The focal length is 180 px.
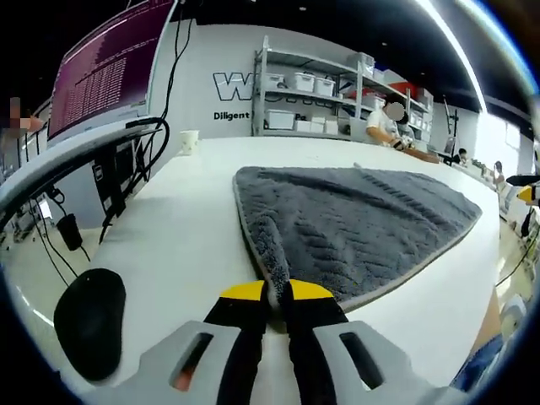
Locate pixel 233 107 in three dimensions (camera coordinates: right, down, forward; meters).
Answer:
(-0.591, -1.405, 2.354)

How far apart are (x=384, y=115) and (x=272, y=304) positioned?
198.9 cm

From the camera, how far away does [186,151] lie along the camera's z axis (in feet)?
1.776

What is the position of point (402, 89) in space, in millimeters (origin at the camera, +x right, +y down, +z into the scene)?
(3364, -2897, 2990)

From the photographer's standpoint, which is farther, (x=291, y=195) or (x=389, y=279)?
(x=291, y=195)

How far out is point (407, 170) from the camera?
0.549 metres

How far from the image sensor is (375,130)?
4.510ft

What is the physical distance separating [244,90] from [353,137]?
1.720 m

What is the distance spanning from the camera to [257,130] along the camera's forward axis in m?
2.351

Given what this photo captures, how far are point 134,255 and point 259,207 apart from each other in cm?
16.1

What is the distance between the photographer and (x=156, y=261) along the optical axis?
0.447 ft

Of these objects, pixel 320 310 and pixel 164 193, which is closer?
pixel 320 310

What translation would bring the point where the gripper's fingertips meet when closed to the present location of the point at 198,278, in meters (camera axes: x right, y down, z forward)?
(-0.059, 0.013, 0.005)

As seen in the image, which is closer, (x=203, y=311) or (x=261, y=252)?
(x=203, y=311)

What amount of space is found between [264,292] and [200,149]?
0.684 meters

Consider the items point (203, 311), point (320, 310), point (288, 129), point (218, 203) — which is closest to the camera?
point (320, 310)

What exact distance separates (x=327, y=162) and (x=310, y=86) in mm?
2003

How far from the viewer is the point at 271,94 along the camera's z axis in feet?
7.876

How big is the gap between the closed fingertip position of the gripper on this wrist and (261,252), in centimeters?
2.5

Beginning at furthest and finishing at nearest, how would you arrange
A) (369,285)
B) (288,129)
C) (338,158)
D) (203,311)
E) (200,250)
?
(288,129) → (338,158) → (200,250) → (369,285) → (203,311)

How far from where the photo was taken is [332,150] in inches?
29.08

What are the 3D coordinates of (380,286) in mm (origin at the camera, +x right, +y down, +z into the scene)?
(91, 72, 119)

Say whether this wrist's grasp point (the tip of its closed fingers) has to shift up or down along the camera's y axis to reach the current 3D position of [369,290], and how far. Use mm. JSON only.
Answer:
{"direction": "down", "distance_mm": 22}

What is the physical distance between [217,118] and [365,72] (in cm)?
253.6

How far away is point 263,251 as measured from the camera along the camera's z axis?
0.488 feet

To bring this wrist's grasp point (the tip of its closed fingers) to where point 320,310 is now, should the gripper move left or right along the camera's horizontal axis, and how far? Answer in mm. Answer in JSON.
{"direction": "right", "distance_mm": 25}

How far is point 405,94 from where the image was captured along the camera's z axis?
9.979ft
